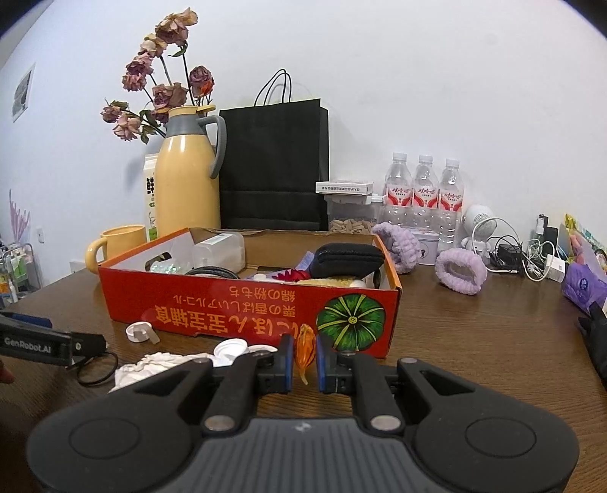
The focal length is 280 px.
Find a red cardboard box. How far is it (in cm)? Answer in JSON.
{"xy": [243, 311], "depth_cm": 24.8}
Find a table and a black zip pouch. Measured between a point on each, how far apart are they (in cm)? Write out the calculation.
Table: pixel (474, 341), depth ~ 26.9 cm
Black zip pouch: pixel (349, 258), depth ~ 28.0 cm
Offset in the image plane ~ 17.1 cm
Depth offset = 28.0 - 26.9 = 1.1 cm
Straight-line distance = sqrt(offset in the image plane**2 + depth offset**2) = sqrt(17.1**2 + 1.1**2) = 17.1 cm
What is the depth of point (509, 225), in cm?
51.3
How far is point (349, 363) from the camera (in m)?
0.10
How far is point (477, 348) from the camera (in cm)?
25.3
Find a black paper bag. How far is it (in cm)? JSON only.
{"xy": [273, 166], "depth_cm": 57.0}
